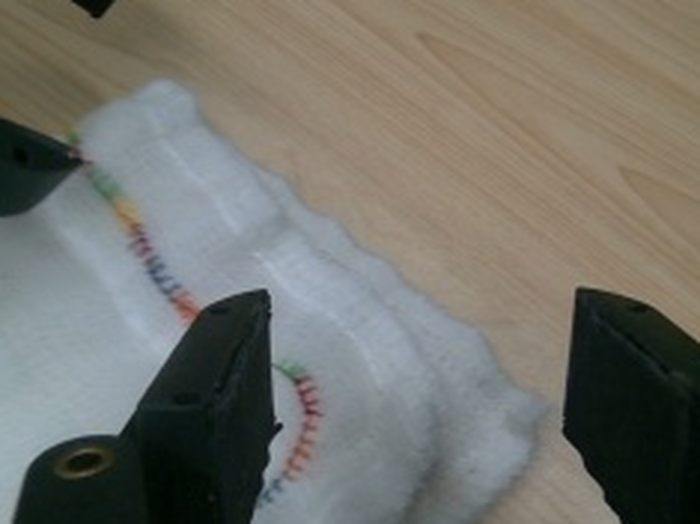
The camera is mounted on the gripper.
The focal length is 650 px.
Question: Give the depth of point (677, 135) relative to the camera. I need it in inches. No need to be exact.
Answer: 7 in

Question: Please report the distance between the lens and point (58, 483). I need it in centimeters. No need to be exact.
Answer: 6 cm

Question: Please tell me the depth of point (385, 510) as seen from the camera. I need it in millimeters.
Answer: 128 mm

